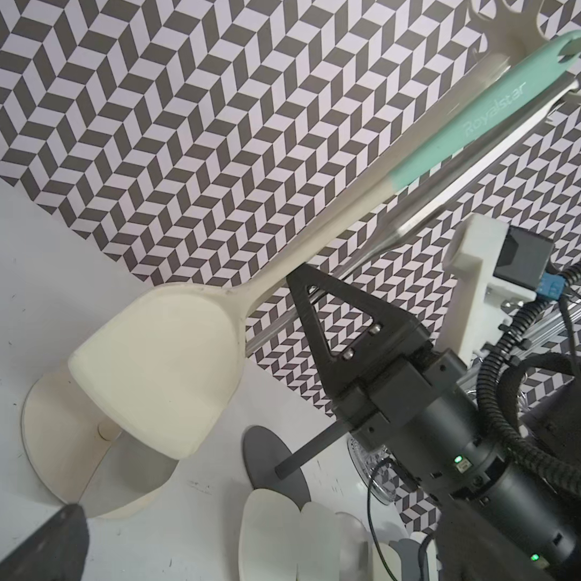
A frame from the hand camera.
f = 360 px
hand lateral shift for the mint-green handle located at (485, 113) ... Right: 119 mm
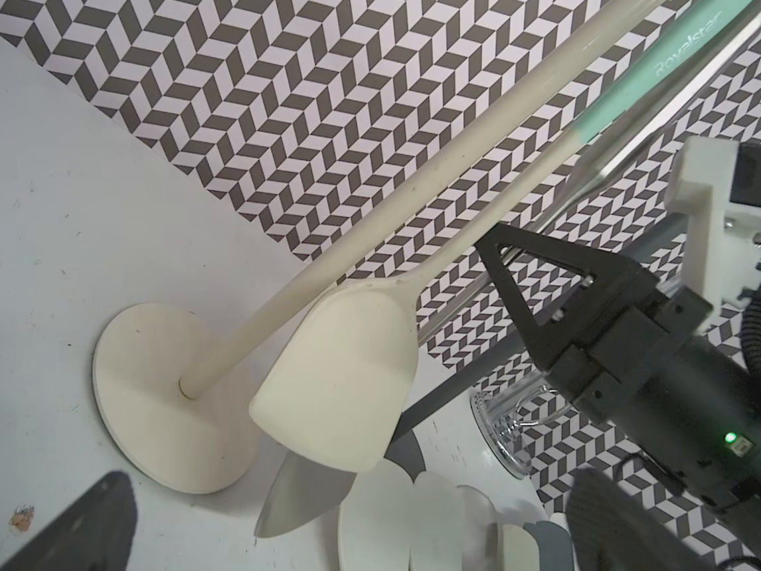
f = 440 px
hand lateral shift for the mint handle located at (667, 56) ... Right: 149 mm
